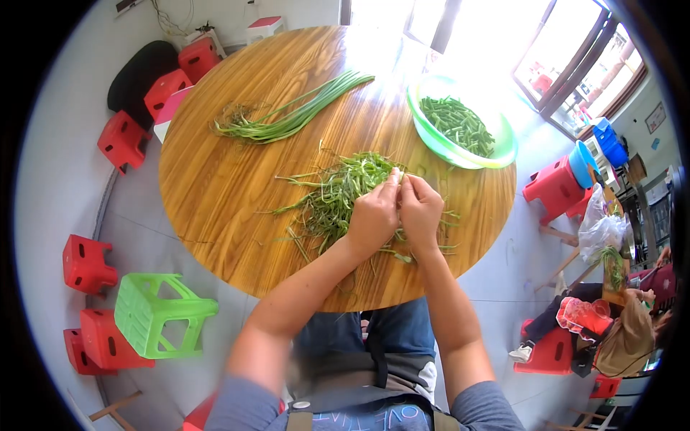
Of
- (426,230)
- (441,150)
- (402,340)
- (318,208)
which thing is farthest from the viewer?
(402,340)

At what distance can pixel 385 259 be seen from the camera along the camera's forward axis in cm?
38.1

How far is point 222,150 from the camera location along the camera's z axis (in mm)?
421

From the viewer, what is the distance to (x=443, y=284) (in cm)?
29.4

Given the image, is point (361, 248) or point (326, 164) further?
point (326, 164)

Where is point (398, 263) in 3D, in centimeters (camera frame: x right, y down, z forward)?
(8.4, 7.3, 37.9)

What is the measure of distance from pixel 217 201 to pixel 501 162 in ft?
1.934

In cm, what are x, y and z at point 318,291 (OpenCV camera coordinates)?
(-4.6, 9.7, 29.9)

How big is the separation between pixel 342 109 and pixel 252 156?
24.1cm

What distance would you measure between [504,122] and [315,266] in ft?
1.869

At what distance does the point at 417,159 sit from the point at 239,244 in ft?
1.322

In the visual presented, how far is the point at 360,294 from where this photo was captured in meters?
0.359

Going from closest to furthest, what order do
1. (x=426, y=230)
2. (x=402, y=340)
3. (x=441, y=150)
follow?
1. (x=426, y=230)
2. (x=441, y=150)
3. (x=402, y=340)

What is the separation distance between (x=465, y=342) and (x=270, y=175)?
464 mm

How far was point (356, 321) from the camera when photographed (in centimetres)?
54.4

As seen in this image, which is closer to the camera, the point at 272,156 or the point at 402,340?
the point at 272,156

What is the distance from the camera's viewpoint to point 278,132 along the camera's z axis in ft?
1.440

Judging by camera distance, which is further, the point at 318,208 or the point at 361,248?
the point at 318,208

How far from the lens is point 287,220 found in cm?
38.9

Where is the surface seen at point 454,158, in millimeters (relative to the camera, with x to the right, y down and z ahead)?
(220, -135, 419)

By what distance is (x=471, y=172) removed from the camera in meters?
0.463

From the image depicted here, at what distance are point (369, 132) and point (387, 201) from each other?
25.5 cm

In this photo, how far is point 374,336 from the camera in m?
0.521
